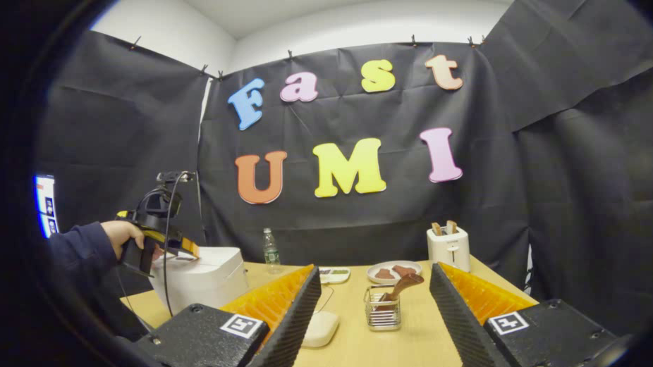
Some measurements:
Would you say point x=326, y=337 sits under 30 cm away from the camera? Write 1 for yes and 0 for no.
0

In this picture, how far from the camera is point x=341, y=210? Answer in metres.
1.113 m

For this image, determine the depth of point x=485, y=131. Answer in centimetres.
93.4 cm

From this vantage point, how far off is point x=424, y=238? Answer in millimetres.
1006 mm

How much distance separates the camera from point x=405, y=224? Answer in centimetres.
103.5 cm

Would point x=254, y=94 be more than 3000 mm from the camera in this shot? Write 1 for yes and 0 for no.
0

